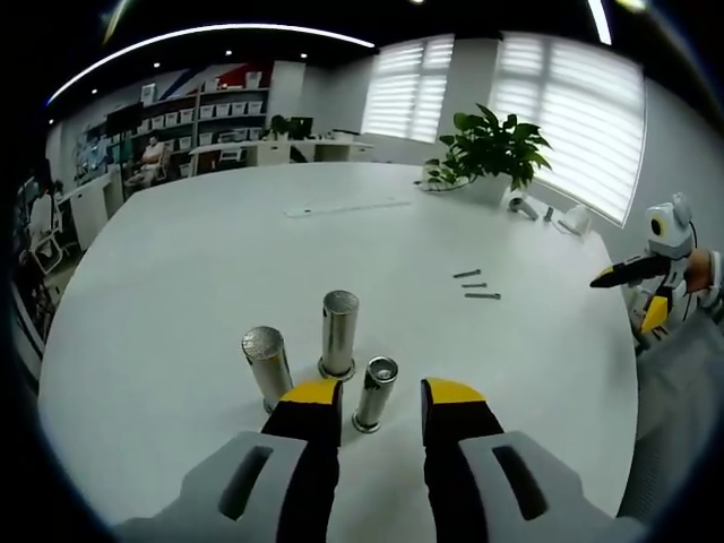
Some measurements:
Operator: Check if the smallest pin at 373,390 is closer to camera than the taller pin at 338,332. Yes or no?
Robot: yes
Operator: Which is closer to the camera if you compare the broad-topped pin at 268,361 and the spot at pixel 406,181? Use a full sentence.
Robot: Of the broad-topped pin at 268,361 and the spot at pixel 406,181, the camera is closer to the broad-topped pin at 268,361.
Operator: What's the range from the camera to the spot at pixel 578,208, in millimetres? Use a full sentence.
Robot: The spot at pixel 578,208 sits 965 millimetres from the camera.
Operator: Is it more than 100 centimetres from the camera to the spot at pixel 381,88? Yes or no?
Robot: yes
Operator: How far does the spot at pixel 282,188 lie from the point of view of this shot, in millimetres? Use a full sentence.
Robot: The spot at pixel 282,188 lies at roughly 528 millimetres from the camera.
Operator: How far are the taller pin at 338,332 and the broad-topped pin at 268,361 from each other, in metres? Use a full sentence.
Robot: As the crow flies, the taller pin at 338,332 to the broad-topped pin at 268,361 is 0.045 metres.
